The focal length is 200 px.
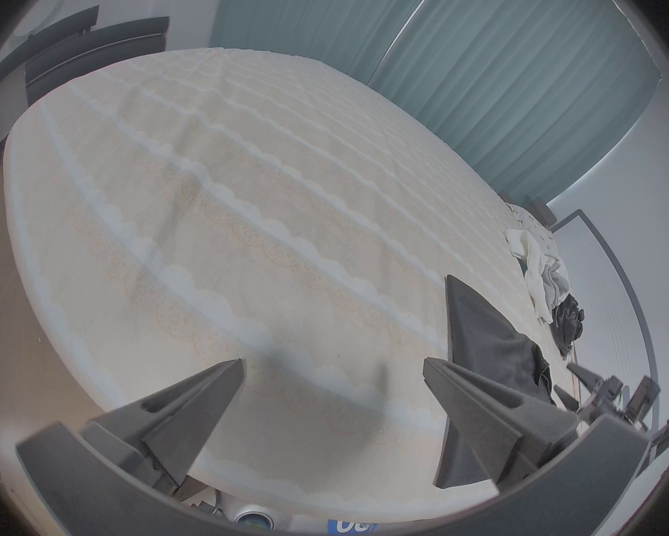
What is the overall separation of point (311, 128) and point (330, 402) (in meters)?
0.336

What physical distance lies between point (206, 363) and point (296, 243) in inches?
4.07

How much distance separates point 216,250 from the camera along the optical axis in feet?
0.388

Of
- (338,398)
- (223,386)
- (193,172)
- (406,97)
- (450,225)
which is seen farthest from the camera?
(406,97)

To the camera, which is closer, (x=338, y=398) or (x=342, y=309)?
(x=338, y=398)

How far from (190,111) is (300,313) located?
0.283m

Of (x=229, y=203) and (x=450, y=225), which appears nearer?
(x=229, y=203)

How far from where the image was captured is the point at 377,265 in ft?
0.596

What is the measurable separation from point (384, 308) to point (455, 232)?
247 millimetres

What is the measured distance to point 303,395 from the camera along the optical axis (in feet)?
0.330

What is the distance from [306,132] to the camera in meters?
0.250

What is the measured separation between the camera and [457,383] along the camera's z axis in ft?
0.213

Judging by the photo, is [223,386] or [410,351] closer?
[223,386]

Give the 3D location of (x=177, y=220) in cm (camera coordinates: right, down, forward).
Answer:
(-11.0, -3.3, 11.2)

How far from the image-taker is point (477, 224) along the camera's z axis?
1.336 feet

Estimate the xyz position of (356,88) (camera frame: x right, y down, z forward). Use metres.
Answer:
(0.098, -0.779, 0.665)

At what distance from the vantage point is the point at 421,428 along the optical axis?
0.391 feet

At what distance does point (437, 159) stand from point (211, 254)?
2.283ft

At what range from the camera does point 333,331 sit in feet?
0.427

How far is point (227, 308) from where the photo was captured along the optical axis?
10.5 centimetres

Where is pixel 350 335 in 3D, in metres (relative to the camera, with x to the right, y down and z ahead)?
(0.011, 0.047, 0.134)

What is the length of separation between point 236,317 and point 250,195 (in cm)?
10.4

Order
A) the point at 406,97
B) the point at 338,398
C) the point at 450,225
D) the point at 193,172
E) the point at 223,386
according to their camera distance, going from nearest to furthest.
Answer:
the point at 223,386, the point at 338,398, the point at 193,172, the point at 450,225, the point at 406,97
